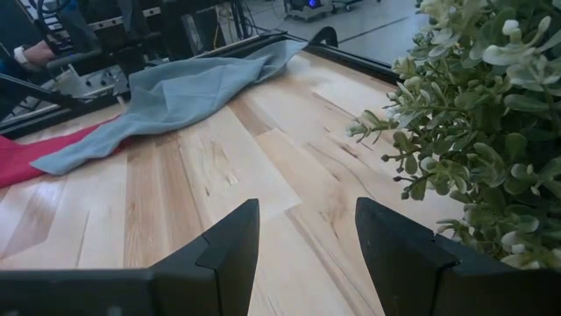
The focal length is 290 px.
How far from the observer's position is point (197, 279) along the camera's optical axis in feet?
0.159

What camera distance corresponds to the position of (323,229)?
0.249 metres

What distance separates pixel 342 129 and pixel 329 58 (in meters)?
0.269

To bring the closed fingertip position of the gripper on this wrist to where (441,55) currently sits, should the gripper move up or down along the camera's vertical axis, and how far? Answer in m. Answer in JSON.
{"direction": "up", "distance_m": 0.062}

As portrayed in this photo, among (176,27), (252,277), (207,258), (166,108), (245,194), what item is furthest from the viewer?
(176,27)

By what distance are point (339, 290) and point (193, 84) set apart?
0.462 m

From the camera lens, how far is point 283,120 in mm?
416

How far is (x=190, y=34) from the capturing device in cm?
101.0

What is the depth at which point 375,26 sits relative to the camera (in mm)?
3649

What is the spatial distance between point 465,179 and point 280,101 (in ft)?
1.229

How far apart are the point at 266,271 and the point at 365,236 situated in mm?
151

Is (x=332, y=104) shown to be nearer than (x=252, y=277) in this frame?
No

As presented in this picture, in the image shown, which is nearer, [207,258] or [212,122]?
[207,258]

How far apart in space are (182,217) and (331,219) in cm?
15.4

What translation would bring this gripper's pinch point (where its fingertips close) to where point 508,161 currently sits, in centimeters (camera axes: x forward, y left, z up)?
(0.0, -7.7, 1.8)

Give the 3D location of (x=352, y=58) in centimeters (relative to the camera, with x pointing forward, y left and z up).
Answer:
(51.4, -12.8, 18.4)

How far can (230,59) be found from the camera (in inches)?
24.22

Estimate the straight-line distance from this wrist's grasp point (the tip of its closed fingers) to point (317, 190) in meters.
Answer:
0.182

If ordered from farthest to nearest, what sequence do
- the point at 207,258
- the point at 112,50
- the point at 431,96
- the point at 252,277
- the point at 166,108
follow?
1. the point at 112,50
2. the point at 166,108
3. the point at 431,96
4. the point at 252,277
5. the point at 207,258

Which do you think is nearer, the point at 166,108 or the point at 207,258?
the point at 207,258

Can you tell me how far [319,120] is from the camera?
0.395 metres

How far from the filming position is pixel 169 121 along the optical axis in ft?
1.522

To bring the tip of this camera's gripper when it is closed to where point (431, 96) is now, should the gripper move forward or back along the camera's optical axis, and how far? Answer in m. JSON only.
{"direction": "forward", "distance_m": 0.020}

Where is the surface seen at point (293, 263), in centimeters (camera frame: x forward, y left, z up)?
(22.8, -0.9, -8.3)

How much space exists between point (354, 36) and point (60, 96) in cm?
352.8

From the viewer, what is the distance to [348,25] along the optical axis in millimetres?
3912

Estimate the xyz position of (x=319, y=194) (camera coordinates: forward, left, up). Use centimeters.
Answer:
(28.4, -3.8, -3.4)
